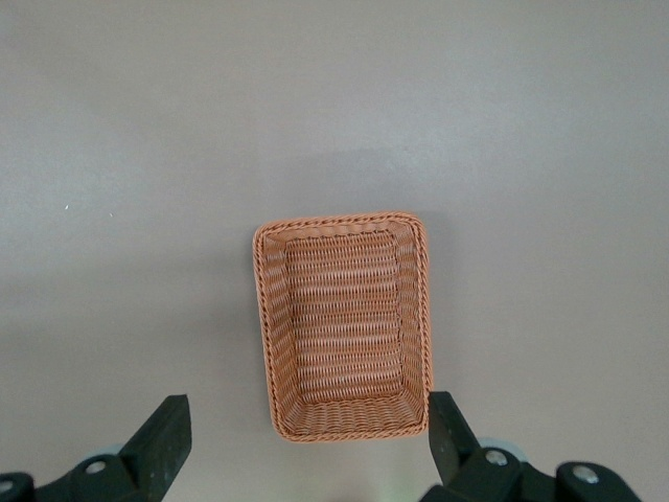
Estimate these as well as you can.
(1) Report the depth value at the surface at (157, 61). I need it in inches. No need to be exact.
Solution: 23 inches
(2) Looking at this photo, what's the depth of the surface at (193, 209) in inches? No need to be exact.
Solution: 25 inches
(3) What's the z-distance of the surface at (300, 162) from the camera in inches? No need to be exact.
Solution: 24 inches
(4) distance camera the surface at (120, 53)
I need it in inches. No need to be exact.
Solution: 23 inches
